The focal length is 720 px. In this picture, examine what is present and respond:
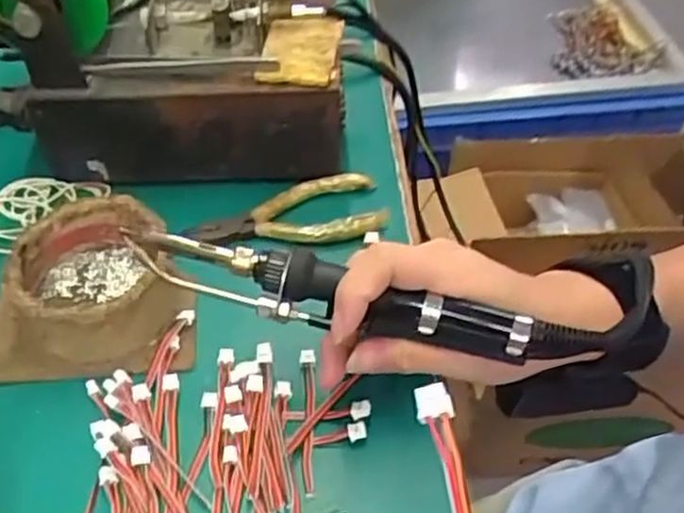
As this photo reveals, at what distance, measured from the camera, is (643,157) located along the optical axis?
1094 millimetres

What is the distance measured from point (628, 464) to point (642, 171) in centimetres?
69.6

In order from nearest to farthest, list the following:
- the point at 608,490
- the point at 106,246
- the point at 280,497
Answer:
the point at 280,497 → the point at 106,246 → the point at 608,490

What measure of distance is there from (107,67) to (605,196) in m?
0.871

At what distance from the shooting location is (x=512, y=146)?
1.058m

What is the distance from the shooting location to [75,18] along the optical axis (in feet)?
1.284

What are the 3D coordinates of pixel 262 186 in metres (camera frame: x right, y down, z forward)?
(-0.051, -0.044, 0.457)

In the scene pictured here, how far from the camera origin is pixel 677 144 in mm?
1088

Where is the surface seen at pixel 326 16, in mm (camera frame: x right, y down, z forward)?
(-10, -140, 432)

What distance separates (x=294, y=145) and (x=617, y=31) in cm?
97.3

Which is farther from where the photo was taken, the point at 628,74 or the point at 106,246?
the point at 628,74

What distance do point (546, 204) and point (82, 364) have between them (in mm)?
868

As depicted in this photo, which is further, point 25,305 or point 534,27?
point 534,27

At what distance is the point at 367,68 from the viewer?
0.531 m

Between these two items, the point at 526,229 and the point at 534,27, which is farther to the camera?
the point at 534,27

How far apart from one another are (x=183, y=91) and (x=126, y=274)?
0.107 m

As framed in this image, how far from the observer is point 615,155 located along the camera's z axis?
3.574 feet

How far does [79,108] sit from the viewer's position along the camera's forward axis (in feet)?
1.313

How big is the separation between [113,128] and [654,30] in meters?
1.054

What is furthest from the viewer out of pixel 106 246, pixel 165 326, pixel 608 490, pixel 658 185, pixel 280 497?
pixel 658 185

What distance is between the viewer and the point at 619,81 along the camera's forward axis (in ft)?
3.858

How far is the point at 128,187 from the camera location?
45.1 centimetres

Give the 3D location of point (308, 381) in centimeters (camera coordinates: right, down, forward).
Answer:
(-1.8, 6.4, 36.3)
